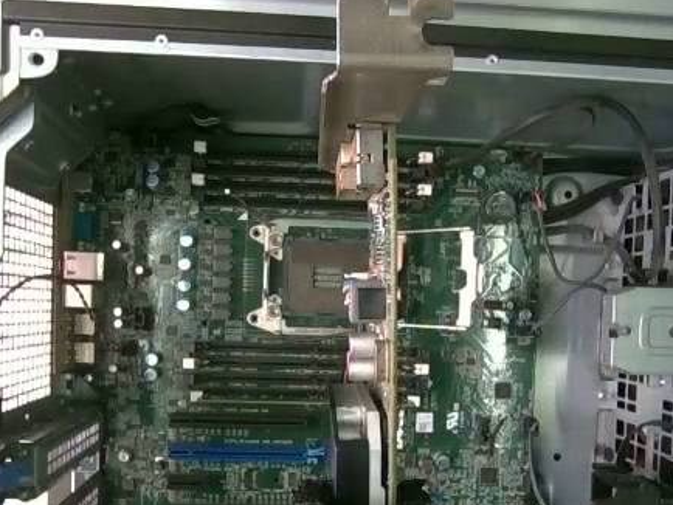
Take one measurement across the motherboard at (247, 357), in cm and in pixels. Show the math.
Actual size ≈ 30.4 cm
Edge pixels: (68, 354), (532, 362)
Apparent size = √((532 − 68)² + (362 − 354)²) = 464 px
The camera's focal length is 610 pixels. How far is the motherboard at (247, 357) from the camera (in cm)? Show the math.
Distance from the camera = focal length × actual size ÷ apparent size = 610 × 30.4 ÷ 464 = 40.0 cm
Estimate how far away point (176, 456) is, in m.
0.396
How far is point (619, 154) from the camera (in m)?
0.409
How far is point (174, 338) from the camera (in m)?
0.401
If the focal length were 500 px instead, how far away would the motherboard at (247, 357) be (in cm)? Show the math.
Distance from the camera = focal length × actual size ÷ apparent size = 500 × 30.4 ÷ 464 = 32.8 cm
